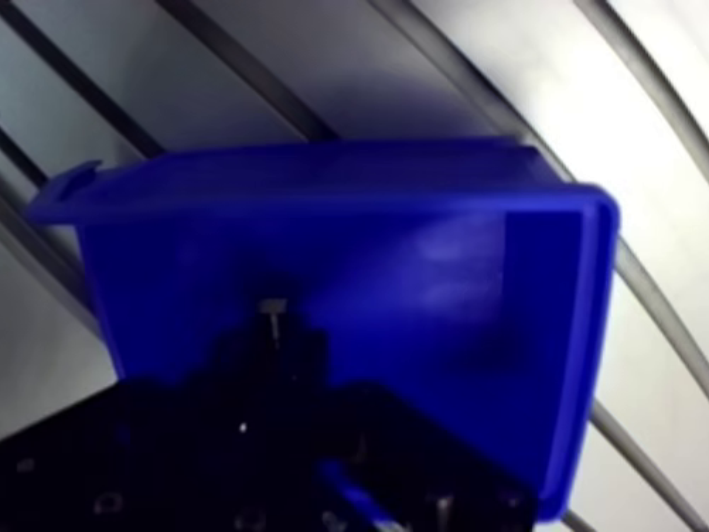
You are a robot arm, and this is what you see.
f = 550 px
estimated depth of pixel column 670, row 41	150 millimeters.
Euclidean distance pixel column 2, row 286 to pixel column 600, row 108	270 millimeters.
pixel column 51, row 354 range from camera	236 millimeters.
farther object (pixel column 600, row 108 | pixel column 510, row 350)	Pixel column 510, row 350.
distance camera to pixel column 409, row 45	168 millimeters.
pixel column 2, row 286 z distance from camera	224 millimeters.
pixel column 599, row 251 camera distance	114 millimeters.
